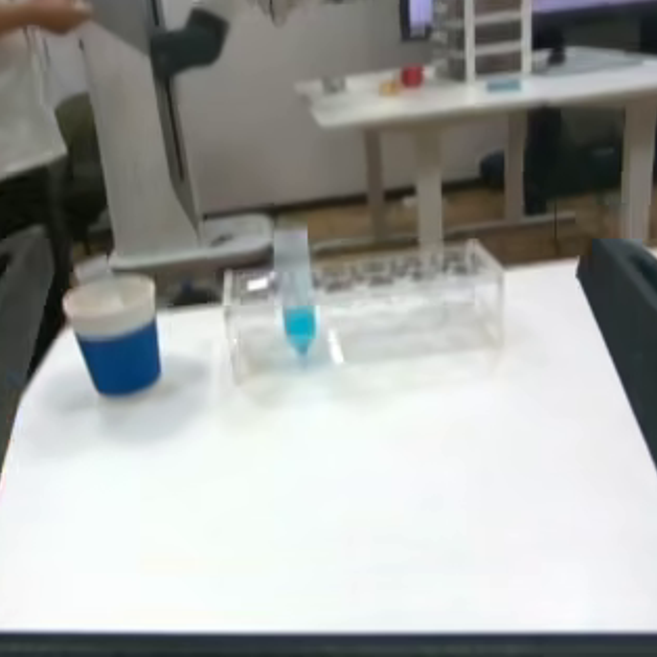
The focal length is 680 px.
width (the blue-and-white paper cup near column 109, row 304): 6.5 centimetres
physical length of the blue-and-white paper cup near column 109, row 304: 10.3 centimetres
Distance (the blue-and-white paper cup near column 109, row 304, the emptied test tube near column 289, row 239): 16.5 centimetres
